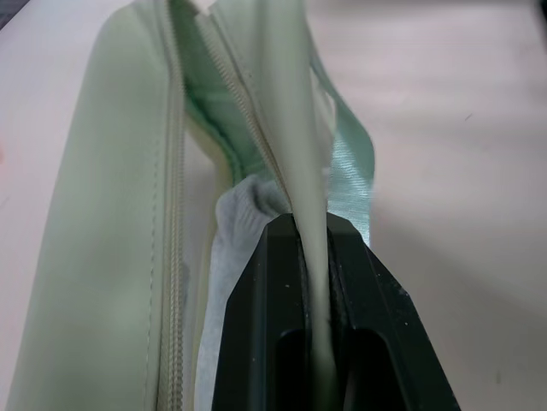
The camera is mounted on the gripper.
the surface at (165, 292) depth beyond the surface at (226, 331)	2 centimetres
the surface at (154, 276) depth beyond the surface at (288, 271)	2 centimetres
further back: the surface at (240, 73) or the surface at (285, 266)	the surface at (240, 73)
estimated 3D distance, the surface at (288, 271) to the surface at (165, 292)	4 centimetres
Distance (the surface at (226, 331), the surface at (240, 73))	6 centimetres
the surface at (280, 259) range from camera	6 centimetres
